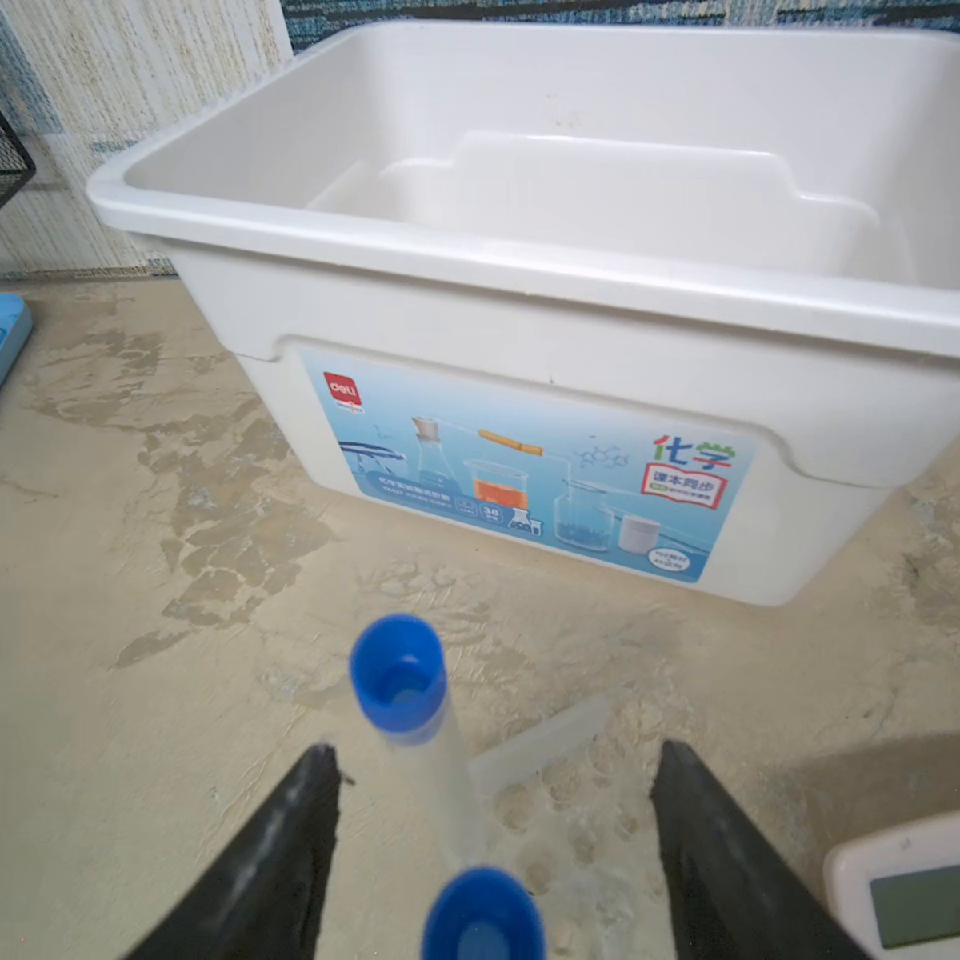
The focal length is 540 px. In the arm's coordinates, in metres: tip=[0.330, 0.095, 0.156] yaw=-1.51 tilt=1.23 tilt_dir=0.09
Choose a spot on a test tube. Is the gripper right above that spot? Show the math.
Test tube: at (397, 668)
Spot straight below the gripper: (519, 906)
Offset right in the image: about -0.014 m
Offset up in the image: about 0.011 m
Image right, in the arm's axes = (cos(yaw), sin(yaw)) = (cos(-1.51), sin(-1.51)) = (0.061, -0.998)
Image up, in the arm's axes = (-sin(yaw), cos(yaw)) = (0.998, 0.061)
Move = offset right * image right + offset up * image up = -0.014 * (0.061, -0.998) + 0.011 * (0.998, 0.061) = (0.010, 0.015) m
New position = tip + move = (0.330, 0.095) + (0.010, 0.015) = (0.340, 0.110) m
Distance to move = sqrt(0.010^2 + 0.015^2) = 0.018 m
Lined up (within 0.02 m)? 0.018 < 0.02, so yes
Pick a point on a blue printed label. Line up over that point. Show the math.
Blue printed label: at (610, 485)
Spot straight below the gripper: (519, 906)
Offset right in the image: about 0.044 m
Offset up in the image: about 0.120 m
Image right, in the arm's axes = (cos(yaw), sin(yaw)) = (cos(-1.51), sin(-1.51)) = (0.061, -0.998)
Image up, in the arm's axes = (-sin(yaw), cos(yaw)) = (0.998, 0.061)
Move = offset right * image right + offset up * image up = 0.044 * (0.061, -0.998) + 0.120 * (0.998, 0.061) = (0.122, -0.037) m
New position = tip + move = (0.330, 0.095) + (0.122, -0.037) = (0.452, 0.058) m
Distance to move = sqrt(0.122^2 + (-0.037)^2) = 0.127 m
Lined up already (within 0.02 m)? 0.127 >= 0.02, so no
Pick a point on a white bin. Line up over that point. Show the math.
White bin: at (583, 278)
Spot straight below the gripper: (519, 906)
Offset right in the image: about 0.026 m
Offset up in the image: about 0.105 m
Image right, in the arm's axes = (cos(yaw), sin(yaw)) = (cos(-1.51), sin(-1.51)) = (0.061, -0.998)
Image up, in the arm's axes = (-sin(yaw), cos(yaw)) = (0.998, 0.061)
Move = offset right * image right + offset up * image up = 0.026 * (0.061, -0.998) + 0.105 * (0.998, 0.061) = (0.106, -0.020) m
New position = tip + move = (0.330, 0.095) + (0.106, -0.020) = (0.436, 0.075) m
Distance to move = sqrt(0.106^2 + (-0.020)^2) = 0.108 m
Lined up already (within 0.02 m)? 0.108 >= 0.02, so no
